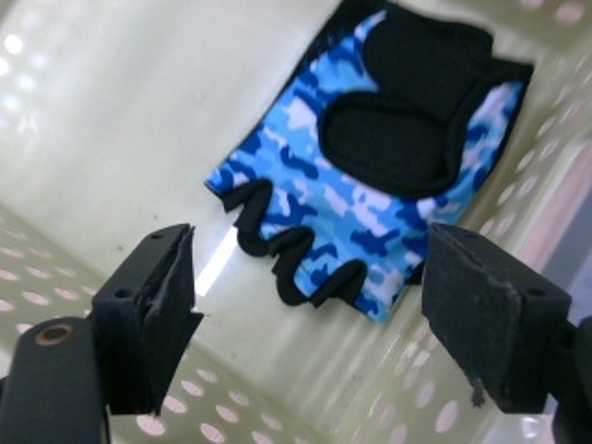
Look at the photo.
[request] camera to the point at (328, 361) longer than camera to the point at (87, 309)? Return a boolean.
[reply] True
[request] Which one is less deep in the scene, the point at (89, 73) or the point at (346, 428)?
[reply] The point at (346, 428)
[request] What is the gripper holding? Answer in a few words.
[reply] Nothing, it's open
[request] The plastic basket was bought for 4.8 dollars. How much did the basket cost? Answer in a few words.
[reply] 4.8 dollars
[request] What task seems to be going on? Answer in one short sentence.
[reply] The gripper seems to be picking up or placing a camouflage glove in a basket.
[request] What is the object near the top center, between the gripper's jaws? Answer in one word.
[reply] Glove
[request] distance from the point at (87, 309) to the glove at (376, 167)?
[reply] Around 0.124 m
